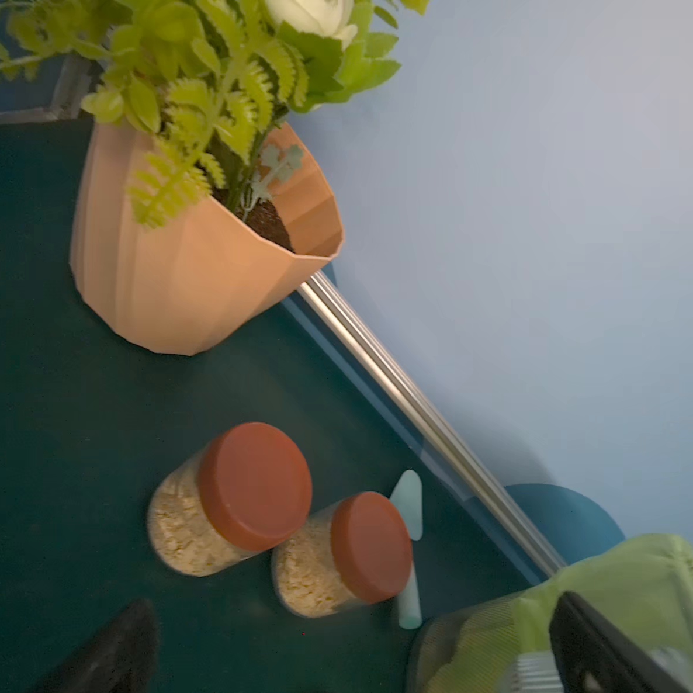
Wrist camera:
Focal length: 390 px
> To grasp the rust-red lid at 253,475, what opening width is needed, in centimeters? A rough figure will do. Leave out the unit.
8
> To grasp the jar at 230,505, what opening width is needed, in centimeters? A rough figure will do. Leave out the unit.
7
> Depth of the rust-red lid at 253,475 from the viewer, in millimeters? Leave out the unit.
259
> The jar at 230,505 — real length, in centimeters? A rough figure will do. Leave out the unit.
13
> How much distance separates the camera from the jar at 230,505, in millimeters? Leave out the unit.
238
